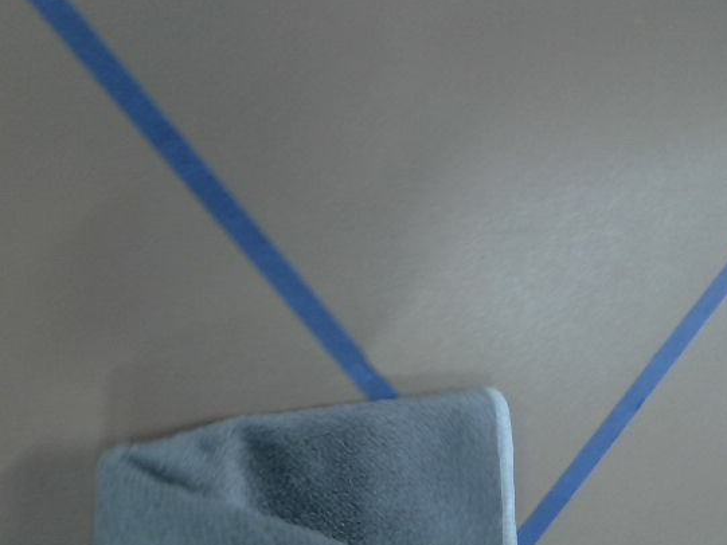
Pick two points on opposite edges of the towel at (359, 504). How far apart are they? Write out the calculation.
Real span: about 14.8 cm
Edge pixels: (97, 504), (512, 504)
Apparent span = 512 - 97 = 415 px
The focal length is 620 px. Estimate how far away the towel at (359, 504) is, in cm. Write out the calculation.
Depth = focal length * real span / apparent span = 620 * 14.8 / 415 = 22.1 cm
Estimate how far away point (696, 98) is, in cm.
29.0
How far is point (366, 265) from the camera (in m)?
0.233
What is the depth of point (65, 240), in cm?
19.9
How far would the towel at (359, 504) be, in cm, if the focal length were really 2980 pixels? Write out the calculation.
Depth = focal length * real span / apparent span = 2980 * 14.8 / 415 = 106.3 cm
